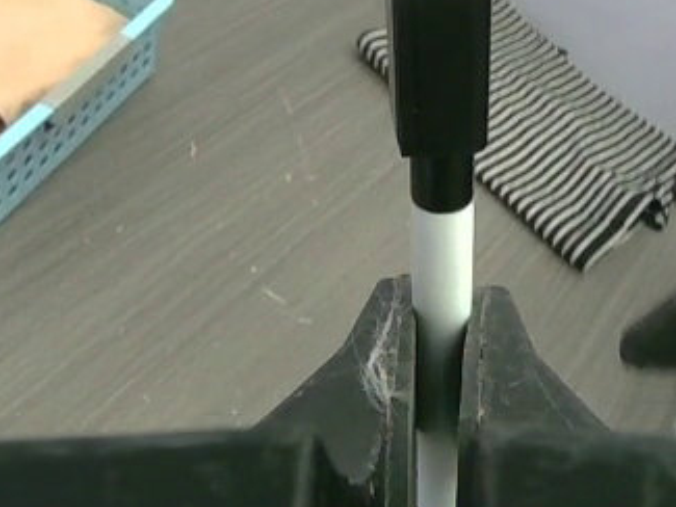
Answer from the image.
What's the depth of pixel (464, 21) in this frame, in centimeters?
9.0
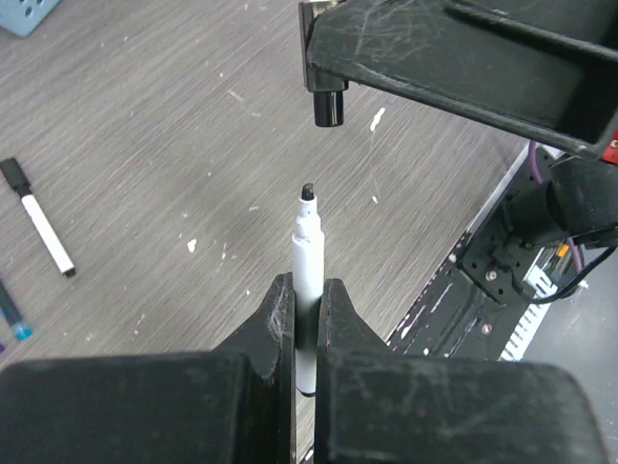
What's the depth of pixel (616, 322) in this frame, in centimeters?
47.3
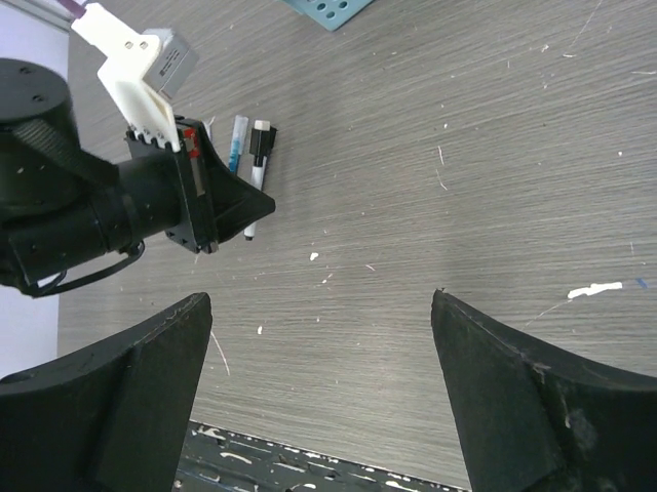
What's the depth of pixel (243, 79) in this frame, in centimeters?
48.1
